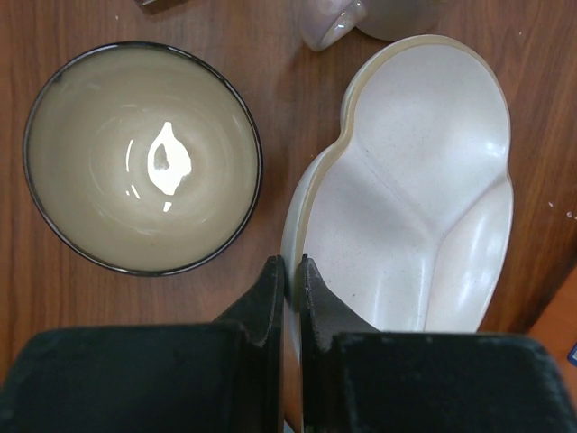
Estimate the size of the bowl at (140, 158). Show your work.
True span ≈ 12.7 cm
Edges: (23, 158), (260, 158)
Span in the image = 260 - 23 = 237 px
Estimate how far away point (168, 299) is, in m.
0.274
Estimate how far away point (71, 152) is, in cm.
21.0
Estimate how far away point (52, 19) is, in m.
0.240
